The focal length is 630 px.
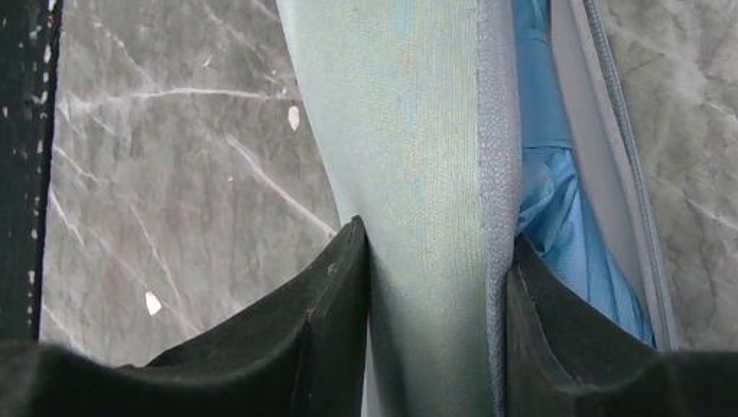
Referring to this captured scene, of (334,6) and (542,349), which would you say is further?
(334,6)

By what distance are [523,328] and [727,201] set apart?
96mm

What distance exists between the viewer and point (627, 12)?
0.523 feet

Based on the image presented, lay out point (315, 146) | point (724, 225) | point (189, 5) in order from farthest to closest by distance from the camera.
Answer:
point (189, 5)
point (315, 146)
point (724, 225)

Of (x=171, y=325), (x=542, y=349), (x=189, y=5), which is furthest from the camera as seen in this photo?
(x=171, y=325)

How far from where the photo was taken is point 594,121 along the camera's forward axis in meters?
0.155

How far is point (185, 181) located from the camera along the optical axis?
25.9 centimetres

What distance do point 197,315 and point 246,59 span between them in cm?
10.3

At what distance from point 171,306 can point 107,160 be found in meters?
0.069

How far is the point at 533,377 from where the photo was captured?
0.077 metres

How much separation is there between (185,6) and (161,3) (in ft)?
0.045

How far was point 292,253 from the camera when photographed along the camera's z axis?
0.233 metres

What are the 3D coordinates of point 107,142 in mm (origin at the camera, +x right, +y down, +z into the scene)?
(-109, -29, 282)

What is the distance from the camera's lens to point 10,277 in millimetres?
327

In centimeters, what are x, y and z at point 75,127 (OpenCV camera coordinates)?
(-12.7, -3.6, 29.3)

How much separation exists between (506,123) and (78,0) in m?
0.239

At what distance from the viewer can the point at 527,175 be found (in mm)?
121

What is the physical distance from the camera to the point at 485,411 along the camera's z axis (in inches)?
4.52

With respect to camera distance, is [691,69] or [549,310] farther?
[691,69]

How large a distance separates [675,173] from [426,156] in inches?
3.23

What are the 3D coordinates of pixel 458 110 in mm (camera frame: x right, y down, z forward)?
(17, -18, 114)

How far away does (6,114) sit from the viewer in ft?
1.040
